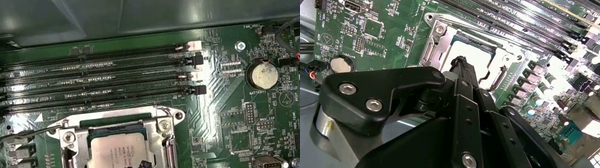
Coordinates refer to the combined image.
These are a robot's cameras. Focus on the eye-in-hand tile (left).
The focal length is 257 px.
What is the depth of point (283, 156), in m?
0.197
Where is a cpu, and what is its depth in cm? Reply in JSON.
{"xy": [111, 153], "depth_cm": 18.4}
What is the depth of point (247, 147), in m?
0.196
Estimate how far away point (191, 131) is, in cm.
19.4
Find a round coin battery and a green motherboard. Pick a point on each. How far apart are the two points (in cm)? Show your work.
Round coin battery: pixel (265, 75), depth ≈ 18.8 cm
Green motherboard: pixel (223, 114), depth ≈ 19.4 cm
Gap across the image ≈ 4.1 cm
Depth gap = 19.4 - 18.8 = 0.6 cm
Total distance = sqrt(gap across the image^2 + depth gap^2) = sqrt(4.1^2 + 0.6^2) = 4.1 cm
